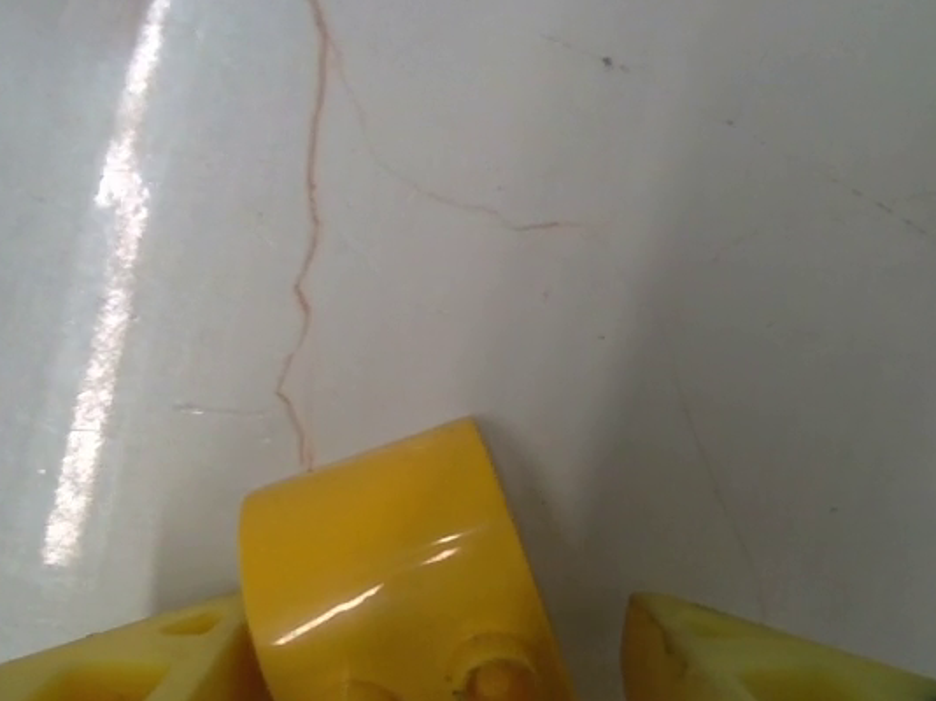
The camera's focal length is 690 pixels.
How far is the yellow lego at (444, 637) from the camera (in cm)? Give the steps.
Real size ≈ 3.0 cm
Opposite edges: (274, 697), (540, 604)
Apparent size = sqrt((540 - 274)^2 + (697 - 604)^2) = 282 px
Distance = focal length * real size / apparent size = 690 * 3.0 / 282 = 7.3 cm
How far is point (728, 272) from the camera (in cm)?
9.1
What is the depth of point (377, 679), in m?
0.073
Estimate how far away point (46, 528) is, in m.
0.091
